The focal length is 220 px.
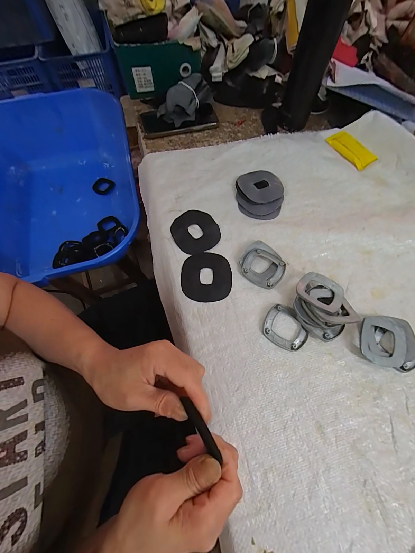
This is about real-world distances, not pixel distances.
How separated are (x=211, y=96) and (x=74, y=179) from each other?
20.37 inches

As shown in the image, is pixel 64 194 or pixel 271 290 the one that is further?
pixel 64 194

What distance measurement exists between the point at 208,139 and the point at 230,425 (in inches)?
20.60

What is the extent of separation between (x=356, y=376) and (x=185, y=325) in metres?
0.239

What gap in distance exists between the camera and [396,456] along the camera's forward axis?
263 mm

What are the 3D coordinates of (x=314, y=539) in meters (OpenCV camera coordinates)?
(0.111, 0.273, 0.234)

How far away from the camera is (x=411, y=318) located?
33.2 cm

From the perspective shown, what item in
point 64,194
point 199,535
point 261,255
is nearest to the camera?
point 199,535

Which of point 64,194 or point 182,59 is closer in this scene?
point 182,59

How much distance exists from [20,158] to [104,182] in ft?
0.921

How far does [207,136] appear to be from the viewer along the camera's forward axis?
49.0cm

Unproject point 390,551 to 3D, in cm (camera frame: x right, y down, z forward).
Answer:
(18.7, 28.1, 23.0)

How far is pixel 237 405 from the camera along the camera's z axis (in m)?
0.282

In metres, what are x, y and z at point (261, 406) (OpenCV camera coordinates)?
(0.067, 0.163, 0.282)

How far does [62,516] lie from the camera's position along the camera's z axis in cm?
22.5

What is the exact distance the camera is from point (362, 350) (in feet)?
0.978

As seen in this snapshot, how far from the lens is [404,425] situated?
0.905ft

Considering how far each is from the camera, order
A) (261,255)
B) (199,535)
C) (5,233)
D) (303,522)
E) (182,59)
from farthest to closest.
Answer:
1. (5,233)
2. (182,59)
3. (261,255)
4. (303,522)
5. (199,535)

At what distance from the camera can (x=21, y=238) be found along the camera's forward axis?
2.204 ft

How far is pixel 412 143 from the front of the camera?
42.9 centimetres

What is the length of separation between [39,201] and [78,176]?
0.148 metres

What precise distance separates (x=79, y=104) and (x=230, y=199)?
622 millimetres

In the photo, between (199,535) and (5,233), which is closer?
(199,535)
